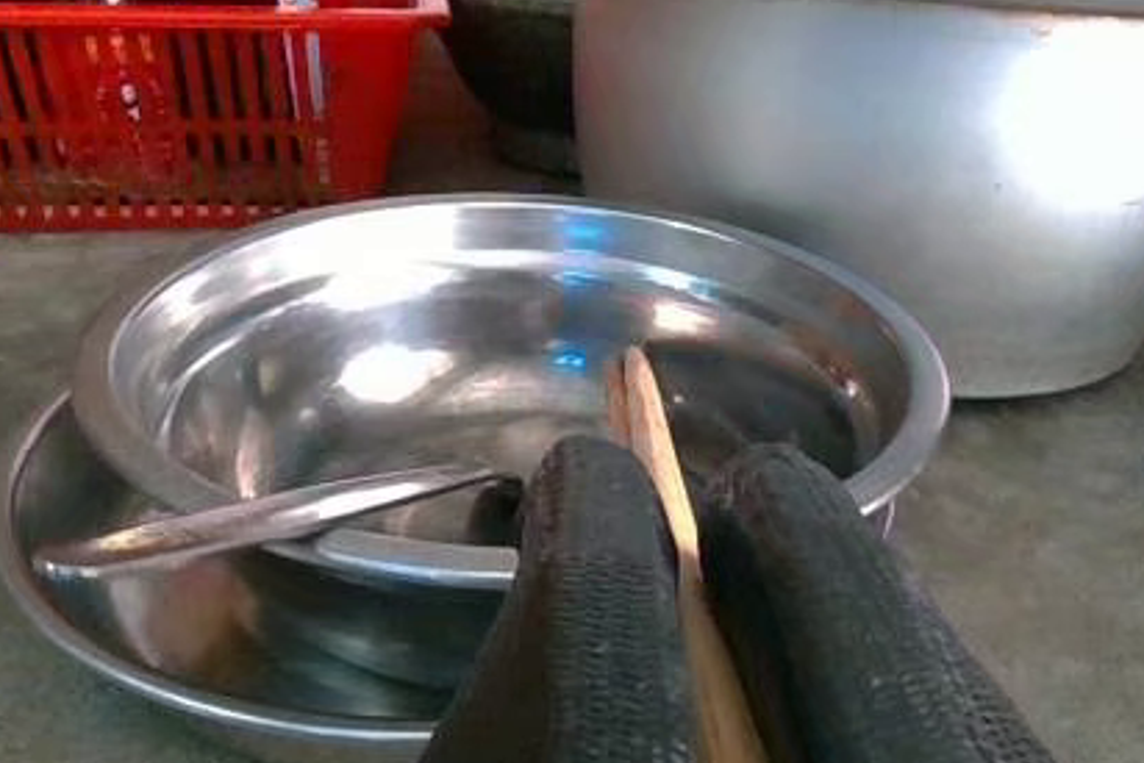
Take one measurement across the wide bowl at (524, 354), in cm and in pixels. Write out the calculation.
True size ≈ 15.9 cm
Edge pixels: (79, 352), (937, 356)
Size in pixels = √((937 − 79)² + (356 − 352)²) = 858 px
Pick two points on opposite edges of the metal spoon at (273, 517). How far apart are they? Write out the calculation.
True size ≈ 7.1 cm
Edge pixels: (45, 571), (483, 469)
Size in pixels = √((483 − 45)² + (571 − 469)²) = 450 px
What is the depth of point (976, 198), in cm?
26.7
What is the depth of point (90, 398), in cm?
18.7
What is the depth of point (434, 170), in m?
0.509
